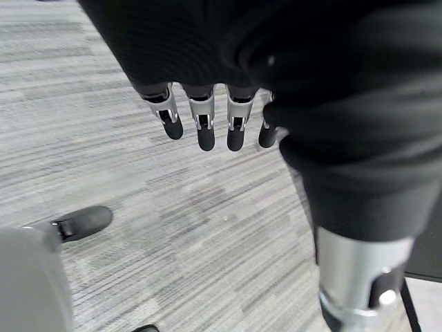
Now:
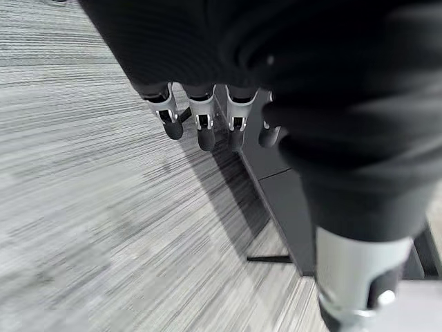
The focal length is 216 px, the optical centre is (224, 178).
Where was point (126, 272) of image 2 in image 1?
[219, 230]
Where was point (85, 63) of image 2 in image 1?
hidden
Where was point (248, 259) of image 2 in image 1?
hidden
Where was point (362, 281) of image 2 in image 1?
on the gripper
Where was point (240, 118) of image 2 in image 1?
on the gripper
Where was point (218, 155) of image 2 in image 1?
hidden
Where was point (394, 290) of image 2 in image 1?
on the gripper
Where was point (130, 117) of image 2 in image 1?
hidden
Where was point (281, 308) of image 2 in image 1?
hidden
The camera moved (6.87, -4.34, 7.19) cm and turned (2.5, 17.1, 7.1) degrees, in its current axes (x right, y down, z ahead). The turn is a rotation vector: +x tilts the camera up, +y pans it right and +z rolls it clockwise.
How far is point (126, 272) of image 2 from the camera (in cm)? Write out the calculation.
Same point in image 1: (219, 230)
Lens distortion: small
Corrected for the turn = (219, 230) rotated by (-2.5, -17.1, -7.1) degrees = (159, 247)
Parallax in x = 159 - 126 = 33 px
Pixels from centre = 159 - 224 = -65 px
Depth = (focal length × move right - pixels from centre × move ahead) / parallax = (216 × 6.87 - (-65) × 7.19) / 33 = (1483.92 - (-467.35)) / 33 = 1951.27 / 33 = 59.1 cm
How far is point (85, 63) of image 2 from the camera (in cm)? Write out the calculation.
Same point in image 1: hidden, so can't triangulate
Depth by eye ≈ 65.2 cm
